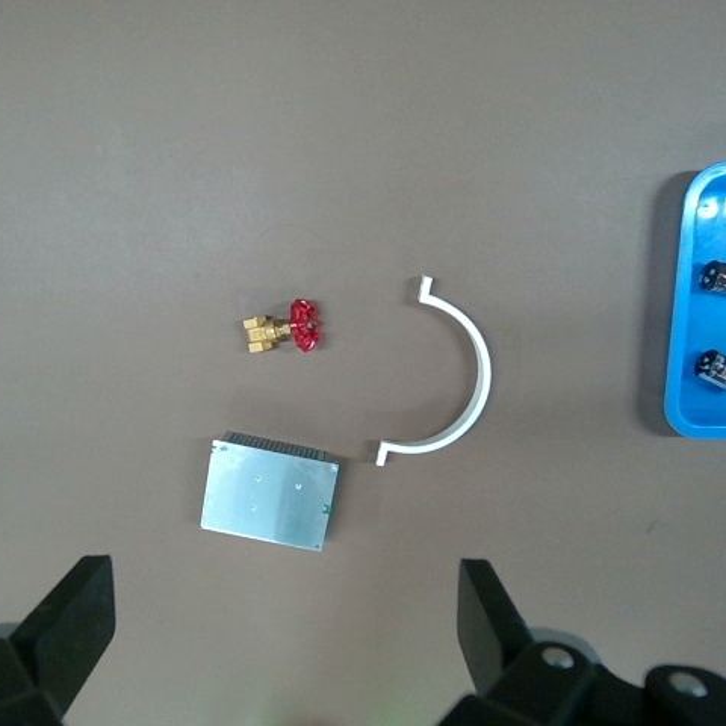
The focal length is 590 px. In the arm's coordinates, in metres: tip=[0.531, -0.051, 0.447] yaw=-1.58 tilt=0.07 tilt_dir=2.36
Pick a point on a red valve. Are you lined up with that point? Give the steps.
Red valve: pixel (306, 324)
Going straight down, the gripper lands at: (333, 369)
Offset right in the image ≈ -0.025 m
Offset up in the image ≈ 0.050 m
Image right, in the arm's axes = (cos(yaw), sin(yaw)) = (cos(-1.58), sin(-1.58)) = (-0.009, -1.000)
Image up, in the arm's axes = (-sin(yaw), cos(yaw)) = (1.000, -0.009)
Move = offset right · image right + offset up · image up = -0.025 · (-0.009, -1.000) + 0.050 · (1.000, -0.009) = (0.050, 0.025) m
Target = tip + move = (0.531, -0.051) + (0.050, 0.025) = (0.581, -0.026) m
Length of the move = √(0.050² + 0.025²) = 0.056 m
Lined up (within 0.02 m)? 0.056 ≥ 0.02, so no
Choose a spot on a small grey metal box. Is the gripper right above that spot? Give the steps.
Small grey metal box: pixel (268, 487)
Going straight down, the gripper lands at: (333, 369)
Offset right in the image ≈ -0.069 m
Offset up in the image ≈ -0.118 m
Image right, in the arm's axes = (cos(yaw), sin(yaw)) = (cos(-1.58), sin(-1.58)) = (-0.009, -1.000)
Image up, in the arm's axes = (-sin(yaw), cos(yaw)) = (1.000, -0.009)
Move = offset right · image right + offset up · image up = -0.069 · (-0.009, -1.000) + (-0.118) · (1.000, -0.009) = (-0.117, 0.070) m
Target = tip + move = (0.531, -0.051) + (-0.117, 0.070) = (0.414, 0.019) m
Length of the move = √((-0.117)² + 0.070²) = 0.136 m
Lined up (within 0.02 m)? 0.136 ≥ 0.02, so no
